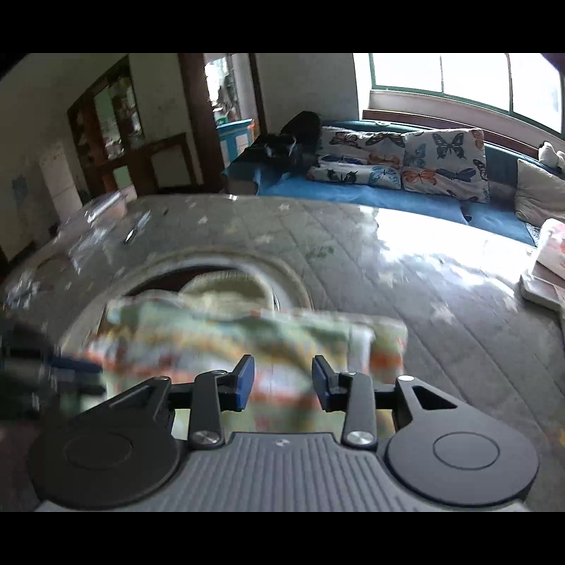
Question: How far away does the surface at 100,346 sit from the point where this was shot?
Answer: approx. 23.1 centimeters

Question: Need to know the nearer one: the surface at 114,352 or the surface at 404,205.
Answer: the surface at 114,352

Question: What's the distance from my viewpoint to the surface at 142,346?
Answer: approx. 22.0 centimeters

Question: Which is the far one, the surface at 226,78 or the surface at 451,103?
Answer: the surface at 226,78

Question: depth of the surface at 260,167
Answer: approx. 132.3 centimeters

